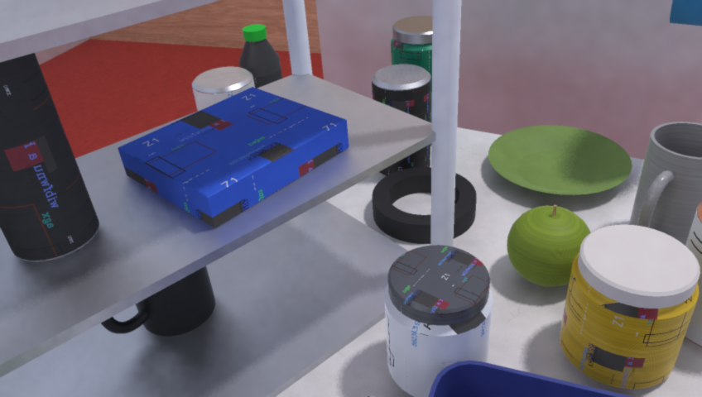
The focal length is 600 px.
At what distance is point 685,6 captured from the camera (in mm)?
562

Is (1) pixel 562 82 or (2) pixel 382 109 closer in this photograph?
(2) pixel 382 109

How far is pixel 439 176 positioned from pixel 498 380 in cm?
16.6

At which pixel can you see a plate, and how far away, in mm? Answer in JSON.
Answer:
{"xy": [560, 160], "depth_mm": 712}

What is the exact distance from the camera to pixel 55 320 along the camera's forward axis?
0.324 m

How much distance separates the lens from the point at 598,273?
41.1 cm

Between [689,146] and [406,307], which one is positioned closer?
[406,307]

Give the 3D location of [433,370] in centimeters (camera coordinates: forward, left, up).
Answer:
(42.2, -5.8, -12.2)

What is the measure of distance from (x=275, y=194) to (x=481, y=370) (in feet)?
0.621

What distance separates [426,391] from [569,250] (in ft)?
0.568

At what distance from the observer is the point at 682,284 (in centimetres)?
39.6

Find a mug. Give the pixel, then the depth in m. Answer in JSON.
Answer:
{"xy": [670, 179], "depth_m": 0.509}

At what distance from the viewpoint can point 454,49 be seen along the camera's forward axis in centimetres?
42.9

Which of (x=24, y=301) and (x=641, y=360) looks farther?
(x=641, y=360)

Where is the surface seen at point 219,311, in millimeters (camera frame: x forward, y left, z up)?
(535, 118, -102)

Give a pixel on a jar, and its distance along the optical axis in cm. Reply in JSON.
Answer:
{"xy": [628, 305], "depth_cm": 40.4}

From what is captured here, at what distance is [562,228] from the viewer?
0.506 meters

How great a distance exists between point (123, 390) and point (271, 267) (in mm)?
173

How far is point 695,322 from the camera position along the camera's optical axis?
0.464m

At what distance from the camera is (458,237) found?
610mm
